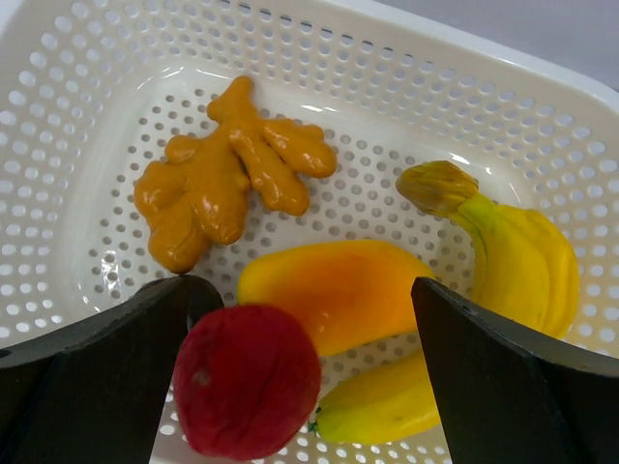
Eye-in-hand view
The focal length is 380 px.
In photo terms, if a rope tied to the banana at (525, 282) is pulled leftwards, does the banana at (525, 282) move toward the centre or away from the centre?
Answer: Toward the centre
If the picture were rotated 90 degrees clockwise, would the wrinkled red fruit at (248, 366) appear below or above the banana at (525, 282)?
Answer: Above
